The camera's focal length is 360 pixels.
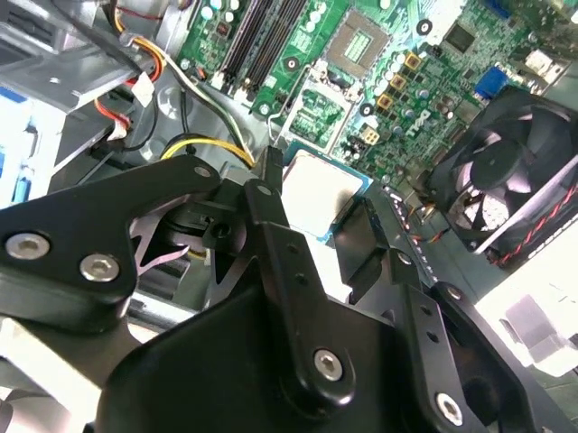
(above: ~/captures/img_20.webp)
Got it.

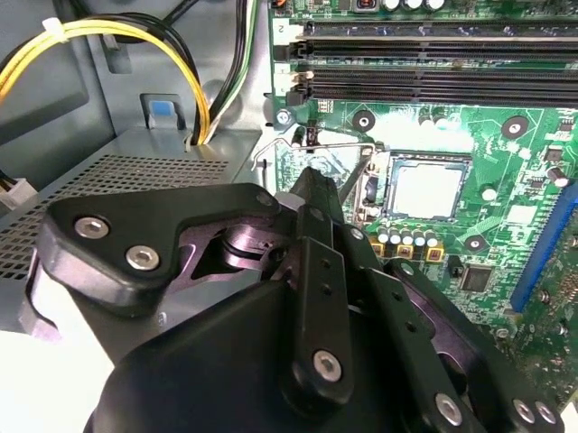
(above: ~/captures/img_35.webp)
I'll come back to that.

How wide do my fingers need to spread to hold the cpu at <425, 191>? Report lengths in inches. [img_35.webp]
1.5
